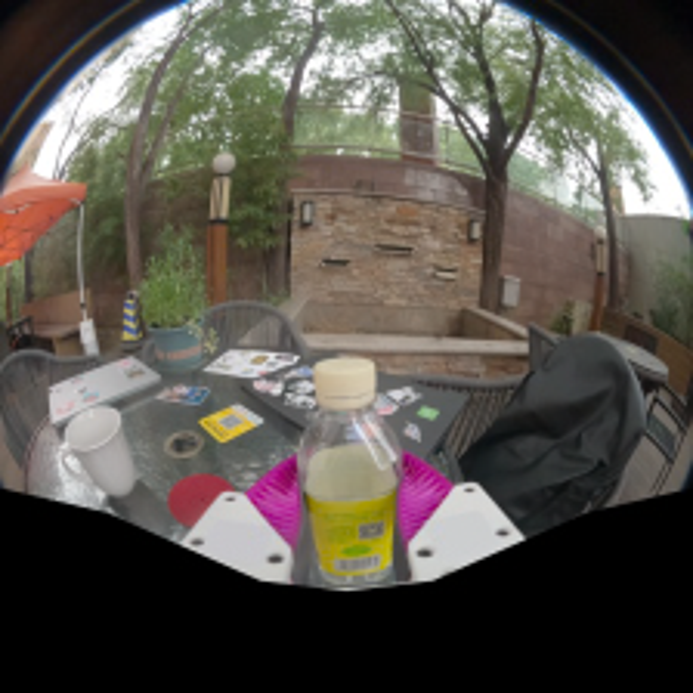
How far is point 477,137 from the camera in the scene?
96.80 inches

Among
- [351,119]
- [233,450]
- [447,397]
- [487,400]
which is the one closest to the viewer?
[233,450]

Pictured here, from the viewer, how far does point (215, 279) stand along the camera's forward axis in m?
2.154

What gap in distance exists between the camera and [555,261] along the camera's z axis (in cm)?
332.1

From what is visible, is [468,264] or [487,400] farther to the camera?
[468,264]

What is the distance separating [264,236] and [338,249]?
89.0 cm

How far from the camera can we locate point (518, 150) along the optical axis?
2.679m

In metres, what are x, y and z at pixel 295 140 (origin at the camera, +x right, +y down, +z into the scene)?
(-0.666, -2.578, 2.630)

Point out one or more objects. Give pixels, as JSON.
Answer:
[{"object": "clear plastic bottle", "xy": [351, 474]}]

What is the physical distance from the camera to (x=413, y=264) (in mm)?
3161

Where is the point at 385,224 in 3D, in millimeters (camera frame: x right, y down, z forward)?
(440, -1440, 2984)

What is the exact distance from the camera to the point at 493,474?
35.8cm

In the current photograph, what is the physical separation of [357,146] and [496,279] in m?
2.553

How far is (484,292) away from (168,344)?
366.8cm

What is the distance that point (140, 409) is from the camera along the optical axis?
1.262ft

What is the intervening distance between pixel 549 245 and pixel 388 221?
110.36 inches

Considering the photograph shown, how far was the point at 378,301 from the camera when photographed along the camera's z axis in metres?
3.262

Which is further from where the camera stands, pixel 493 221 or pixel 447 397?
pixel 493 221
